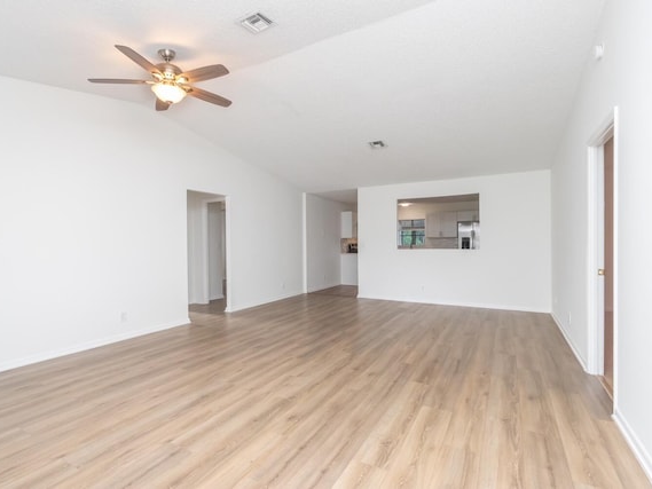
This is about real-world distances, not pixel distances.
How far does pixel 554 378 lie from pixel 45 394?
4.33m

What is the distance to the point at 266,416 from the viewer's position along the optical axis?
2388mm

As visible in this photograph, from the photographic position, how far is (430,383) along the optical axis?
2973 millimetres

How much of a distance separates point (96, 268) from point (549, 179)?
274 inches

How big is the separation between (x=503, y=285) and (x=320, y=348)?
13.3ft

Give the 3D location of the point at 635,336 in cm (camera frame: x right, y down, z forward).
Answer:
(177, 52, 202)

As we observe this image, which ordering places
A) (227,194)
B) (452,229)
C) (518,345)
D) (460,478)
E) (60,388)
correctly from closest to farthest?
(460,478) → (60,388) → (518,345) → (227,194) → (452,229)

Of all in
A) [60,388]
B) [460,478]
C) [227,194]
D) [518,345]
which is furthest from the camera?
[227,194]

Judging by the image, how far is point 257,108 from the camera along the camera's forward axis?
14.7 ft

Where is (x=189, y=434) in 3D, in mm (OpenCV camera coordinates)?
(-870, 1210, 2148)

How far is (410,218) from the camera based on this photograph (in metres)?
9.32

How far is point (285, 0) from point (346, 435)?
3028 mm

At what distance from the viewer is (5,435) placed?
2.14 m

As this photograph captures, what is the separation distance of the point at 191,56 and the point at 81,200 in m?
2.15

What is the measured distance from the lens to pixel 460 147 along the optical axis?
515 centimetres

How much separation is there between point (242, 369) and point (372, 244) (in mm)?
4798

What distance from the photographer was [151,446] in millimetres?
2019

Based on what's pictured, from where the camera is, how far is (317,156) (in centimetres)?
592

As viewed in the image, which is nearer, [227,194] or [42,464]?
[42,464]

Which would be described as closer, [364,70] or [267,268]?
[364,70]

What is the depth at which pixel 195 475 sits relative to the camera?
5.77ft

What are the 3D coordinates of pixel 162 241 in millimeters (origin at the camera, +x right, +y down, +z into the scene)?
(-2364, -50, 4846)

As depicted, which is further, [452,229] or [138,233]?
[452,229]
